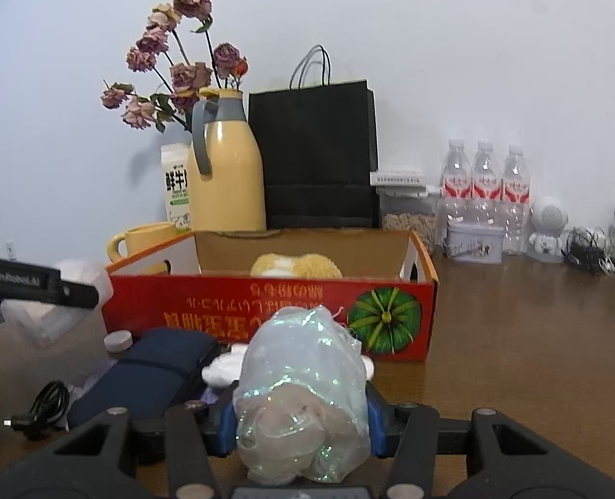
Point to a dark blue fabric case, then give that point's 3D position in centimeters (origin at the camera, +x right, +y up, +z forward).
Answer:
(147, 376), at (-10.6, -8.1, 20.8)

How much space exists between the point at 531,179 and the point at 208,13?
698 mm

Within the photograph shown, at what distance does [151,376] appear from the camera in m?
0.208

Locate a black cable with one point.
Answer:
(44,407)

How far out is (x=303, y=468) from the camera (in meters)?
0.099

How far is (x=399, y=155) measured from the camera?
2.384ft

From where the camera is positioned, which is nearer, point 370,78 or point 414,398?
point 414,398

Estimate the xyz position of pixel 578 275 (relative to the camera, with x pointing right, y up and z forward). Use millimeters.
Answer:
(493, -25, 515)

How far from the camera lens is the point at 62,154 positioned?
40.15 inches

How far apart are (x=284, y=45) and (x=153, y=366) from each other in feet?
2.495

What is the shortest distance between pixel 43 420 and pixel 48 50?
1438mm

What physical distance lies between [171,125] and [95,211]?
414 mm

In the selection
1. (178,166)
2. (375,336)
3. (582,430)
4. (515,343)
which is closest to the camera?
(582,430)

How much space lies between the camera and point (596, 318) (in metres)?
0.339

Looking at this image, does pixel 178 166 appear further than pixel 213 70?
Yes

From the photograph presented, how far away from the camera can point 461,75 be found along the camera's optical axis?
2.107 ft

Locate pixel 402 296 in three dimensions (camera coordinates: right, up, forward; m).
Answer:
(0.071, -0.034, 0.261)

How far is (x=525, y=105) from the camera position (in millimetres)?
612

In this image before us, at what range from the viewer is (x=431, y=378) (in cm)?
25.2
